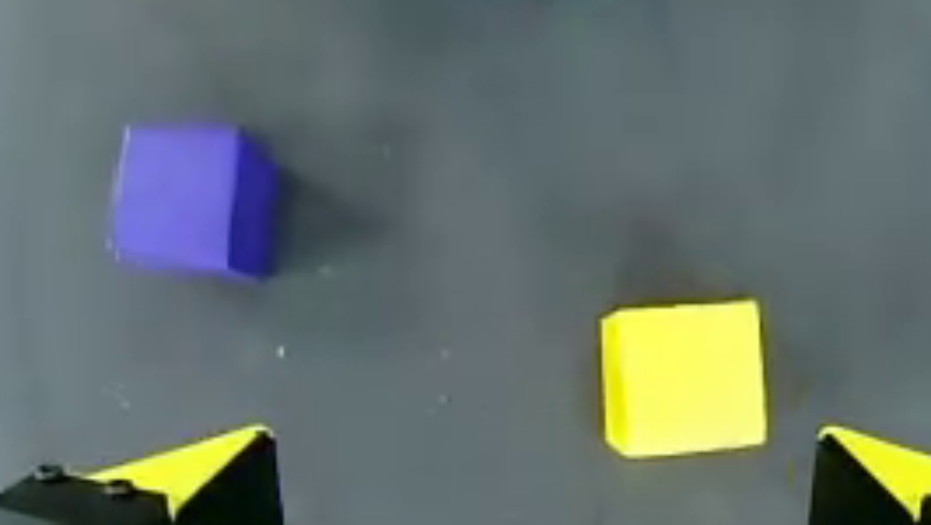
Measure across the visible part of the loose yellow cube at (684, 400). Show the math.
True span ≈ 3.0 cm
Edge pixels: (678, 306), (688, 453)
Apparent span = √((688 − 678)² + (453 − 306)²) = 147 px
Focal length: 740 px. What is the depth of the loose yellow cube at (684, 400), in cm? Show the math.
Depth = focal length × true span ÷ apparent span = 740 × 3.0 ÷ 147 = 15.1 cm
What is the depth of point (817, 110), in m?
0.193
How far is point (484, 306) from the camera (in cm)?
17.4
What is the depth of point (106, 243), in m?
0.168
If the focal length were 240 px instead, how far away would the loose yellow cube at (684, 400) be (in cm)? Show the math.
Depth = focal length × true span ÷ apparent span = 240 × 3.0 ÷ 147 = 4.9 cm
